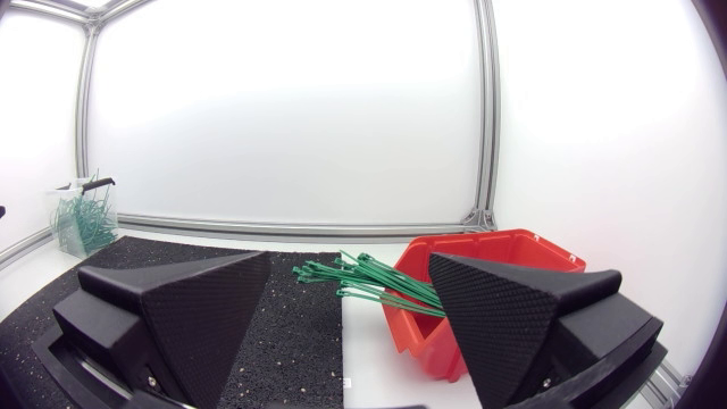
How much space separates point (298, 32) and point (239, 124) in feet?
0.90

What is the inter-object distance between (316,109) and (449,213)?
16.94 inches

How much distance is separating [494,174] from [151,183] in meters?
0.96

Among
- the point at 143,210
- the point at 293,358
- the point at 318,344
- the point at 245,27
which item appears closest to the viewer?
the point at 293,358

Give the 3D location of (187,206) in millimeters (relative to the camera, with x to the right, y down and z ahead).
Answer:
(-462, 41, 619)

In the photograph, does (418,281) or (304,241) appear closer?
(418,281)

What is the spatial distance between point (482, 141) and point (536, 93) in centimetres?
21.2

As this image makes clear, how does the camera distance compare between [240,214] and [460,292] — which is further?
[240,214]

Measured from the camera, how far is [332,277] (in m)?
0.29

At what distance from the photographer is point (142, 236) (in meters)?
0.54

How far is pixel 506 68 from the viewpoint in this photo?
49.9 centimetres

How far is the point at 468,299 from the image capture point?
80 millimetres

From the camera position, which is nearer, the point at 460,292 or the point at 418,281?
the point at 460,292

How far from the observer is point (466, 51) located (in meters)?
0.57

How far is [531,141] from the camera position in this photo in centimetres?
44.5

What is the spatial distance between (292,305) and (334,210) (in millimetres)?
323

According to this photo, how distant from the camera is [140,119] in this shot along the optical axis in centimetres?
55.8

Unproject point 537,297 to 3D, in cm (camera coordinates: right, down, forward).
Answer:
(4.5, 2.6, 4.7)

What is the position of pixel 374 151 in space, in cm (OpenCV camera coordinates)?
(5.2, -9.7, 61.7)

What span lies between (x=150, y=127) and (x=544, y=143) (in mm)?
987

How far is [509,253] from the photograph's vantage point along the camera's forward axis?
13.28 inches

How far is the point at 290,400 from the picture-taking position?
7.14 inches

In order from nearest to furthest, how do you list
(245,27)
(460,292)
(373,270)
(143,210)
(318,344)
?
(460,292) → (318,344) → (373,270) → (245,27) → (143,210)
